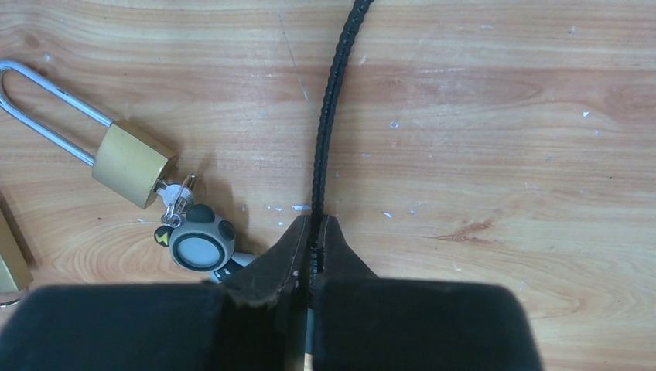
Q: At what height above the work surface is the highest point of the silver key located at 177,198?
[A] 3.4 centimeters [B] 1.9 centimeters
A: [B] 1.9 centimeters
